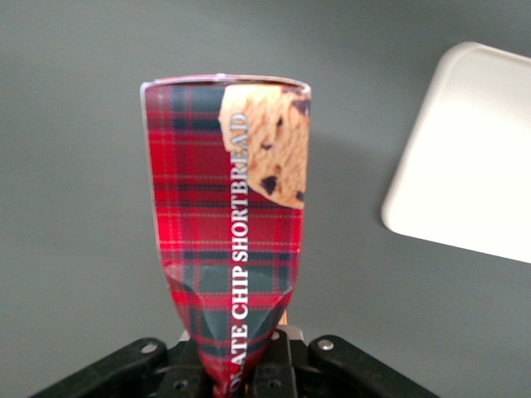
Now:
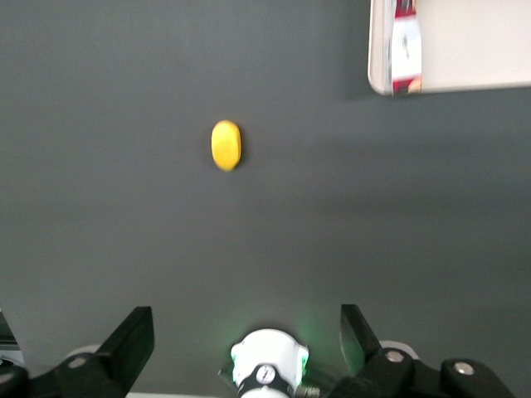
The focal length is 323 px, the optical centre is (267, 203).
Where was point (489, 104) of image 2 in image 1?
[502, 266]
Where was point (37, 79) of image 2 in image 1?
[13, 91]
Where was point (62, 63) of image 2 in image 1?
[56, 85]
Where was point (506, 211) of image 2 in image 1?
[483, 361]
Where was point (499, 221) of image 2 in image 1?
[474, 369]
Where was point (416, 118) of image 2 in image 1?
[436, 262]
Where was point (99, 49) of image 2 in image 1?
[113, 86]
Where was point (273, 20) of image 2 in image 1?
[332, 126]
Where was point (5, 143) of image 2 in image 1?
out of view
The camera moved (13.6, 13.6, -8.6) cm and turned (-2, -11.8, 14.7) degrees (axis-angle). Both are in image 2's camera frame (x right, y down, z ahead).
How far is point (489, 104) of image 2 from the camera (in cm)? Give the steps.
Match in image 1: (502, 266)
Lens distortion: small
Corrected for the turn = (502, 266) rotated by (2, 11.8, -14.7) degrees = (631, 183)
Parallax in x = 631 − 489 = 142 px
Pixels from centre = 631 − 267 = 364 px
Depth = (focal length × move right − pixels from centre × move ahead) / parallax = (323 × 13.6 − 364 × (-8.6)) / 142 = (4392.8 − (-3130.4)) / 142 = 7523.2 / 142 = 53.0 cm
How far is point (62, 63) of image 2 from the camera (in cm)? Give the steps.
Match in image 1: (56, 85)
Lens distortion: small
Corrected for the turn = (56, 85) rotated by (2, 11.8, -14.7) degrees = (118, 130)
Parallax in y = 130 − 63 = 67 px
Pixels from centre = 130 − 203 = -73 px
Depth = (focal length × move down − pixels from centre × move ahead) / parallax = (323 × 13.6 − (-73) × (-8.6)) / 67 = (4392.8 − 627.8) / 67 = 3765 / 67 = 56.2 cm
